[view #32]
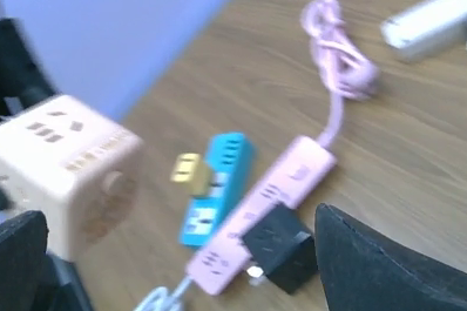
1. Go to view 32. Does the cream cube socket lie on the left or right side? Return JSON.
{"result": "left"}
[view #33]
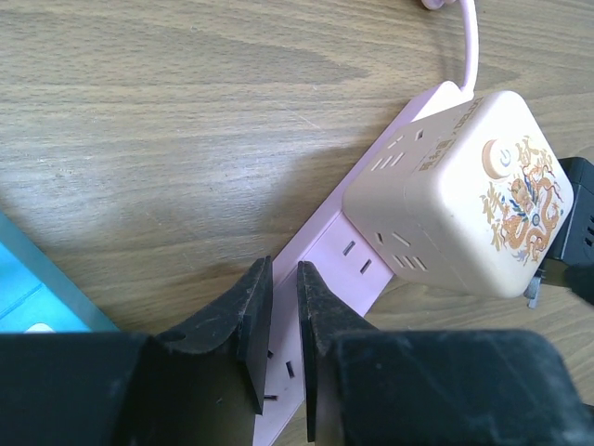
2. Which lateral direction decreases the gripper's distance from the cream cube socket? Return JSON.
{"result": "right"}
